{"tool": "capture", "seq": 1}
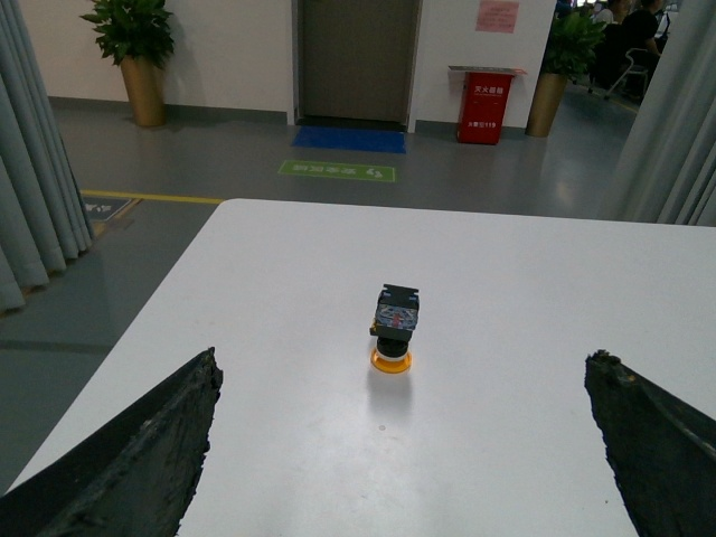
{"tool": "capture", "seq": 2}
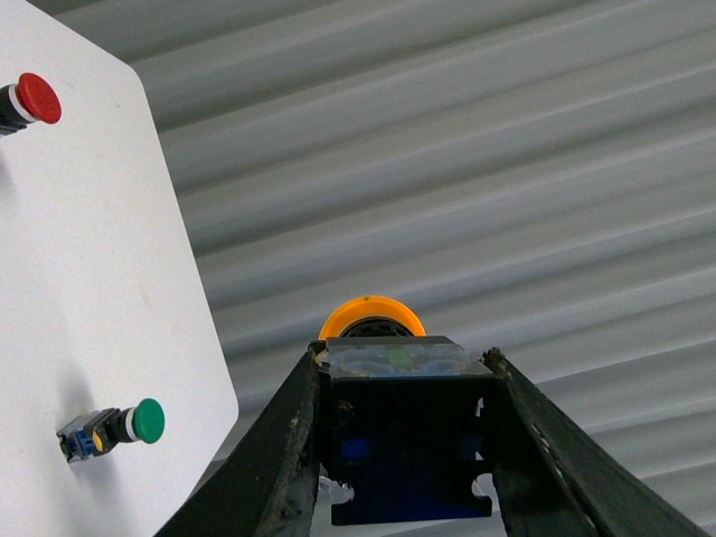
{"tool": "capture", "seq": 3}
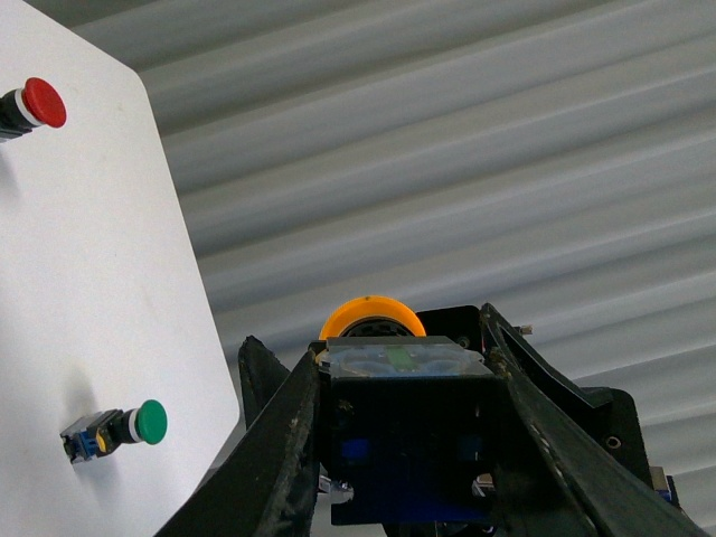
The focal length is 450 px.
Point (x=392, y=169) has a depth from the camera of thirty-four inches.
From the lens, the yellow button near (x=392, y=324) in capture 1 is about fourteen inches away.
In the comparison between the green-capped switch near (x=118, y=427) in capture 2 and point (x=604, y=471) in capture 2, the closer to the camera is point (x=604, y=471) in capture 2.
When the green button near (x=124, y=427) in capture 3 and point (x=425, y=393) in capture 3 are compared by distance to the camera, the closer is point (x=425, y=393) in capture 3.
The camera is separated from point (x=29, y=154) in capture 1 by fifty-two inches.
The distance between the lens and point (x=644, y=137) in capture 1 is fifty-three inches.
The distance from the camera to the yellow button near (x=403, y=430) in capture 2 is three inches.
